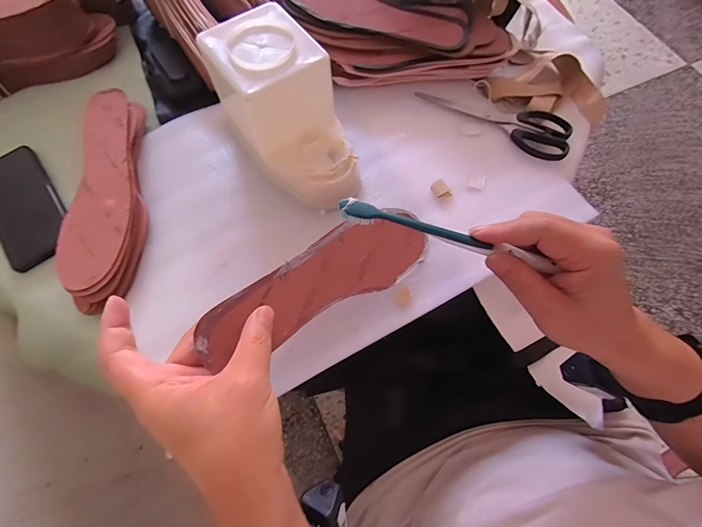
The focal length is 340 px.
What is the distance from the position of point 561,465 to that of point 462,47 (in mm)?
481

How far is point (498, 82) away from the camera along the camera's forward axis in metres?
0.455

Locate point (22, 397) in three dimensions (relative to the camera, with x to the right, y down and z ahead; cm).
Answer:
(-41.3, 16.8, 43.1)

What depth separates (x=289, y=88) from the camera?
330mm

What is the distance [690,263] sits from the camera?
1112mm

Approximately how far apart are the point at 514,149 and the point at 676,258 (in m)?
1.102

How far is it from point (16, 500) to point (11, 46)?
1.803ft

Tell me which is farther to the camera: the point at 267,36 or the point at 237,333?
the point at 267,36

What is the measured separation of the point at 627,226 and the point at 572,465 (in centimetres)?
115.5

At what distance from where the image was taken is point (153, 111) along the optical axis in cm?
46.4

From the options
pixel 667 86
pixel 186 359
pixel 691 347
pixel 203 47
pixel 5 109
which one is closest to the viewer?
pixel 186 359

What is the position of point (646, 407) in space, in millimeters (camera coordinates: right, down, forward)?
(259, 126, 300)

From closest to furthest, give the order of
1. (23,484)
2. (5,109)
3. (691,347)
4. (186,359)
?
(186,359)
(691,347)
(23,484)
(5,109)

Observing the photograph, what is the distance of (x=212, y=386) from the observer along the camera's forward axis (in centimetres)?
21.4

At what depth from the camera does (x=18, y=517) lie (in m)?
0.366

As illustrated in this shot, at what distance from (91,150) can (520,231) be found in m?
0.472

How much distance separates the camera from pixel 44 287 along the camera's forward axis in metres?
0.392

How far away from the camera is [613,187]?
1225 millimetres

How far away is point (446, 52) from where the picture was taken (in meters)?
0.423

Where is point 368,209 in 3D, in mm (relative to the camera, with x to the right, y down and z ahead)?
(14, -43, 272)

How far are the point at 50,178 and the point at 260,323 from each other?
40.6 cm

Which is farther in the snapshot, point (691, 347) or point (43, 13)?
point (43, 13)

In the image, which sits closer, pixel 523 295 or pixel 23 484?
pixel 523 295
